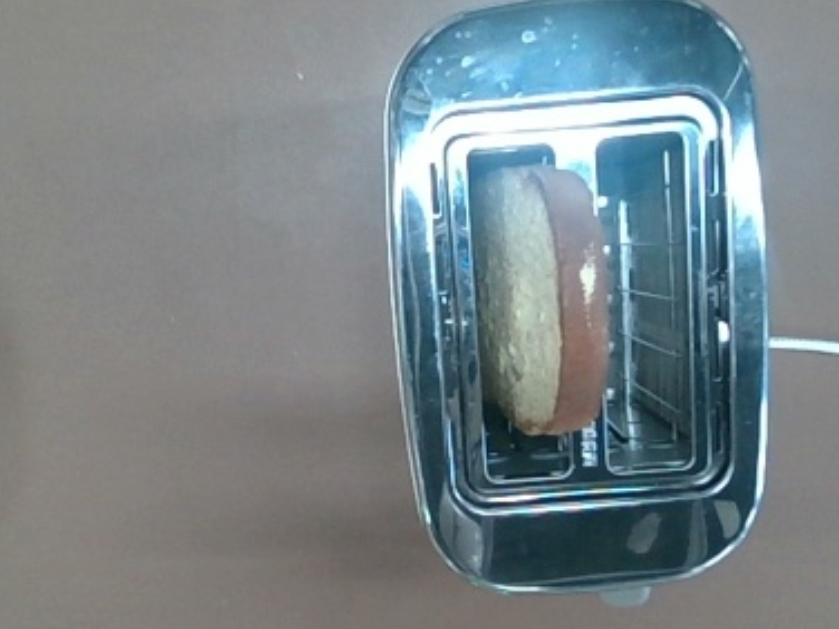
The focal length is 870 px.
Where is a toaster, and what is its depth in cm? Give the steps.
Position in the image: (420, 297)
Endpoints: (508, 5), (764, 482)
Size in pixels = √((764 - 508)² + (482 - 5)²) = 541 px
Real size ≈ 22.6 cm
Distance from the camera = focal length × real size / size in pixels = 870 × 22.6 / 541 = 36.3 cm
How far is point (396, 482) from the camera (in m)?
0.56
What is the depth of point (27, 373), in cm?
55.6
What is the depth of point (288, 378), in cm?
55.0
